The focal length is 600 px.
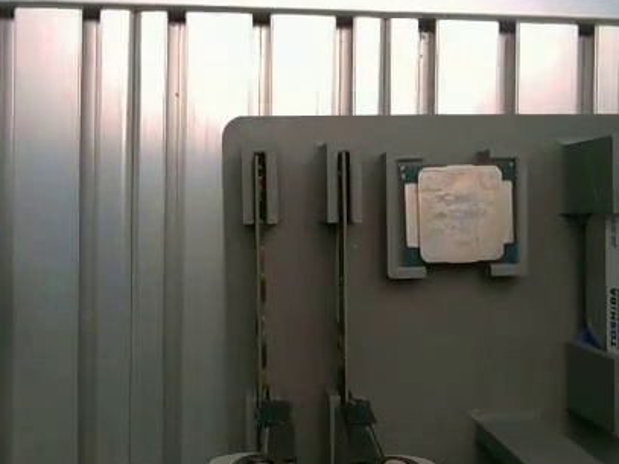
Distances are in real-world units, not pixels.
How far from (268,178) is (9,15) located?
0.15m

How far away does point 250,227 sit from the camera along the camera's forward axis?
0.885ft

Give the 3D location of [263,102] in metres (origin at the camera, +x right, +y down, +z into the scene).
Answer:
(-0.022, -0.062, 0.285)

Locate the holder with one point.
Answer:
[444, 365]

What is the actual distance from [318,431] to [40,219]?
0.534 feet

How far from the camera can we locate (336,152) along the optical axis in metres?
0.26

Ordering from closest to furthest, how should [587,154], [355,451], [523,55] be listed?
[355,451], [587,154], [523,55]

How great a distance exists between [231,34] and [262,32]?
15 mm

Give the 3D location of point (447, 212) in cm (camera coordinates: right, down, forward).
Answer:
(6.2, -0.9, 27.1)

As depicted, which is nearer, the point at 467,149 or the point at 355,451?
the point at 355,451

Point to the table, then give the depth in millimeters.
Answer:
(95, 228), 276 millimeters

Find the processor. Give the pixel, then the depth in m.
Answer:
[457, 216], 0.272 m

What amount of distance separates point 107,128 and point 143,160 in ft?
0.07

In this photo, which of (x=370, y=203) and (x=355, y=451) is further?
(x=370, y=203)

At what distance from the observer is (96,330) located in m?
0.28

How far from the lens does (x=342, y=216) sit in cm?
25.4

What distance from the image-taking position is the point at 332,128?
0.28 metres

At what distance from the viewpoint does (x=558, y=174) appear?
291mm

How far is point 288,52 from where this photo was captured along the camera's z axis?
0.28 metres

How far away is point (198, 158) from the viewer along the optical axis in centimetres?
28.0
